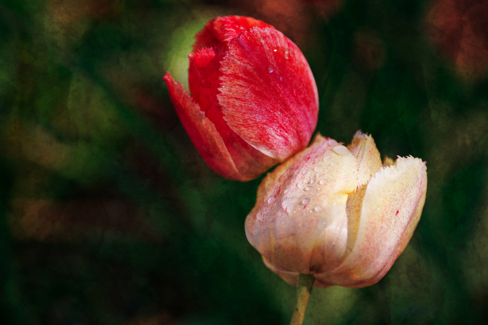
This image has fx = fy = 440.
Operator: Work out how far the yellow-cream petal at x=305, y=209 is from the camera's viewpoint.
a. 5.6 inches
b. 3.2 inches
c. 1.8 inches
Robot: a
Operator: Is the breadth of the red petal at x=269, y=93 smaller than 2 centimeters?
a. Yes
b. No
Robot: b
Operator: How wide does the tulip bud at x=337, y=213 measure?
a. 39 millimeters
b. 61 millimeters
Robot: b
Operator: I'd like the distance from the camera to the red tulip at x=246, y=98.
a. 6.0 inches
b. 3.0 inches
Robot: a
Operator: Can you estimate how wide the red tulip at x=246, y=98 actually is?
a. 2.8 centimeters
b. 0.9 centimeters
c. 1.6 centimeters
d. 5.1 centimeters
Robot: d
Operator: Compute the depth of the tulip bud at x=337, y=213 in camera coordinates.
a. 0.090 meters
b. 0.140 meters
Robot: b
